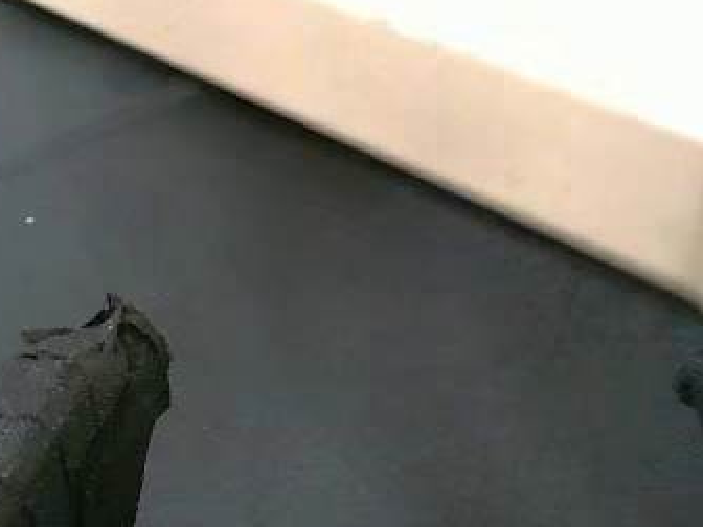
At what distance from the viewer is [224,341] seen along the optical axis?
18.2 centimetres

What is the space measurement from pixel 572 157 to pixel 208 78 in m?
0.110

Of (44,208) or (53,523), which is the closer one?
(53,523)

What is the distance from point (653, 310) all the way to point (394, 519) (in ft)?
0.236

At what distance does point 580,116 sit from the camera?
0.168m

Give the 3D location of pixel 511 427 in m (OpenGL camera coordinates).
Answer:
(0.030, -0.031, -0.160)

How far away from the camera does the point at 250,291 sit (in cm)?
19.3

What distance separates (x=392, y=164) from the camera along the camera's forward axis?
0.218 metres

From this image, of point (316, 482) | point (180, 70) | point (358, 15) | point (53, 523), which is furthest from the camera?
point (180, 70)

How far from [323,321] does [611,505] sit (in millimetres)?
70

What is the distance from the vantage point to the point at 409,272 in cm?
19.2

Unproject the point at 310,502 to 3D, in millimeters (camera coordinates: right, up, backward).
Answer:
(-7, -42, -152)

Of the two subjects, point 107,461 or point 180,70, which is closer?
point 107,461

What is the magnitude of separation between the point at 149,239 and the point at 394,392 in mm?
76

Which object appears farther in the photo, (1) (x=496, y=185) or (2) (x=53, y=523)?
(1) (x=496, y=185)

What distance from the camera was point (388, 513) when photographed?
149 millimetres

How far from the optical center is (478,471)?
154mm

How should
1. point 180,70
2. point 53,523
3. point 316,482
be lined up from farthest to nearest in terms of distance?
point 180,70
point 316,482
point 53,523

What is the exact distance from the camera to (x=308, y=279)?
0.636 ft

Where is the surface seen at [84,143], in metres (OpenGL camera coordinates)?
(-0.074, 0.034, -0.240)

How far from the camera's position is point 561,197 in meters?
0.181
